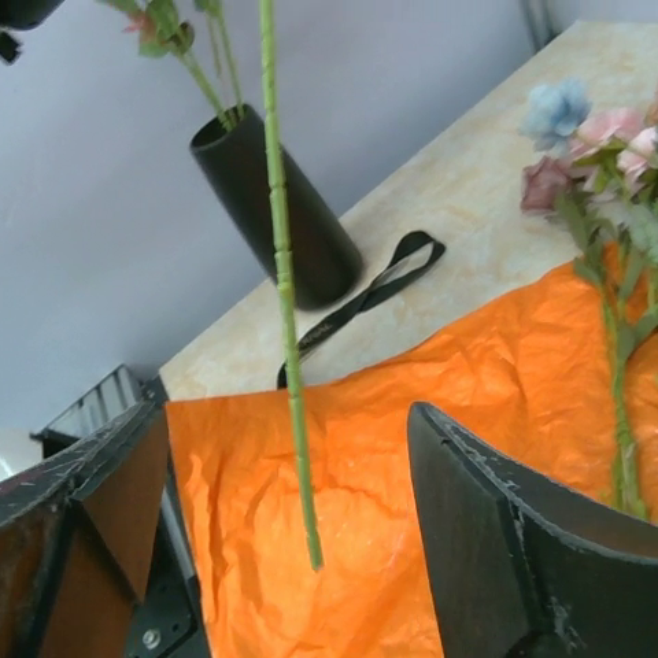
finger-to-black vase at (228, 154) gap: 426 mm
